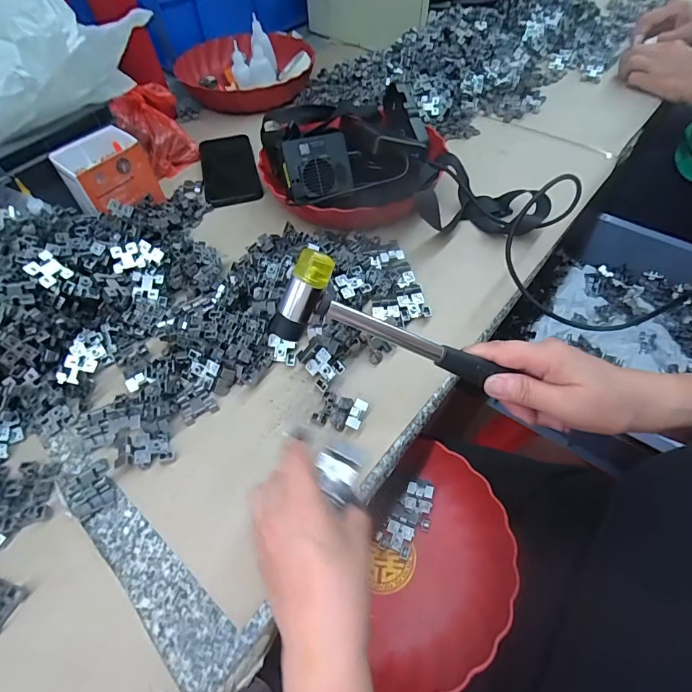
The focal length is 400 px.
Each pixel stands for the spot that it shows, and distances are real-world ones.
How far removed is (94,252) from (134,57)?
35.0 cm

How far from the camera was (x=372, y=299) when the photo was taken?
441mm

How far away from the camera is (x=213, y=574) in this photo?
300mm

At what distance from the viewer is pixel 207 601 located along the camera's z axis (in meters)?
0.288

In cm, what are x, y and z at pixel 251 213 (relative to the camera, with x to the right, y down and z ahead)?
(-13.4, -18.7, 57.1)

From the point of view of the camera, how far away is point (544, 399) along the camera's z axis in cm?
27.6

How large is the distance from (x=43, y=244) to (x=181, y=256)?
0.435ft

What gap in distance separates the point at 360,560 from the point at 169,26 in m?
0.968

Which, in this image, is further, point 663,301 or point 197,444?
point 663,301

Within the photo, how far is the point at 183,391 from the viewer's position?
377 mm

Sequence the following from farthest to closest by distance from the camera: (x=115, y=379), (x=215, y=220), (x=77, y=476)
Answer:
(x=215, y=220), (x=115, y=379), (x=77, y=476)

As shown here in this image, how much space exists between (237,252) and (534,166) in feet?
1.584

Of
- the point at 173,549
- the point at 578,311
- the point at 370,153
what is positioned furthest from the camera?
the point at 578,311

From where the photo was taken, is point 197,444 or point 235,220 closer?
point 197,444

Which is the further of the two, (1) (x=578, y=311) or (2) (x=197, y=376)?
(1) (x=578, y=311)

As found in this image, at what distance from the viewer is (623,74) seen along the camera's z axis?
2.375ft

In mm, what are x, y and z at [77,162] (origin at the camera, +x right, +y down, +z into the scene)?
(-320, -219, 483)

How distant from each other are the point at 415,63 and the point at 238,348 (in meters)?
0.605

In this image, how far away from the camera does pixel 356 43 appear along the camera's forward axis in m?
0.906

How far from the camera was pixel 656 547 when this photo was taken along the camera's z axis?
21.4 centimetres

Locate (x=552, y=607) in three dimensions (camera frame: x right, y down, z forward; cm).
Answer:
(17.5, 22.3, 33.7)

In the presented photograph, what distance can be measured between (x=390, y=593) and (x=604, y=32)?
1.094 m

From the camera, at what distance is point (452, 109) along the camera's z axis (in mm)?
678
